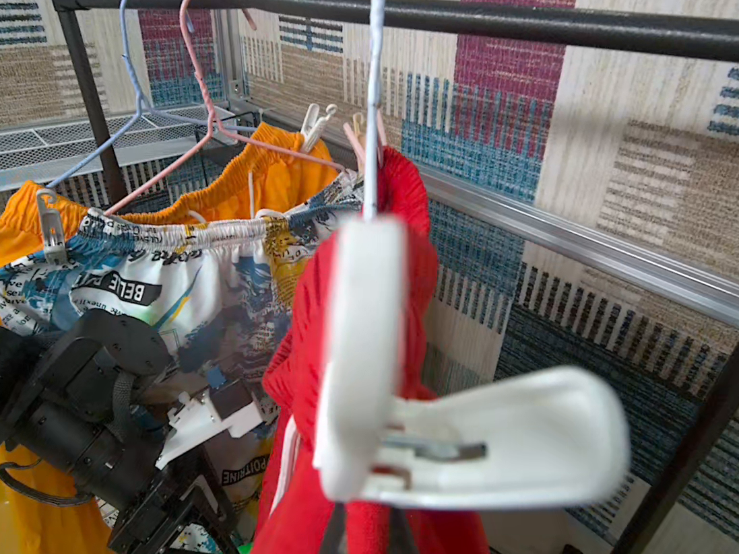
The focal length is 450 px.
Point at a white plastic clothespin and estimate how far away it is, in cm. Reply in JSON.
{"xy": [51, 219], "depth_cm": 37.9}
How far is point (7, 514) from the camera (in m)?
0.609
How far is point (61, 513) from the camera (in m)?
0.455
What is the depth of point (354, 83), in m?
0.693
